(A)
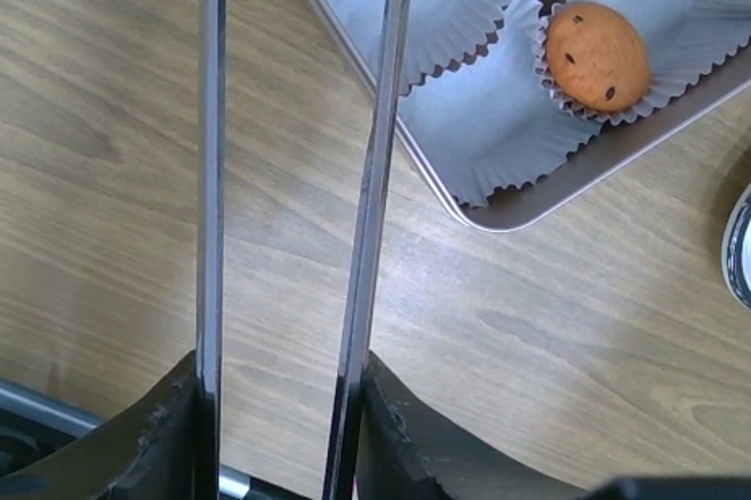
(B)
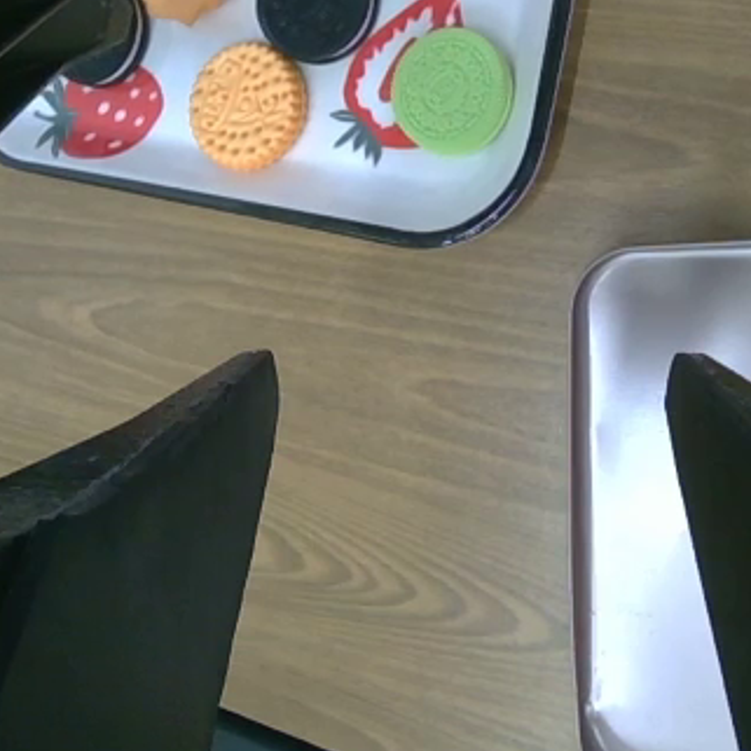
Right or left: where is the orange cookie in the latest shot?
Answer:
left
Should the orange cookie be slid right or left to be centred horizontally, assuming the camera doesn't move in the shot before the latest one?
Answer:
left
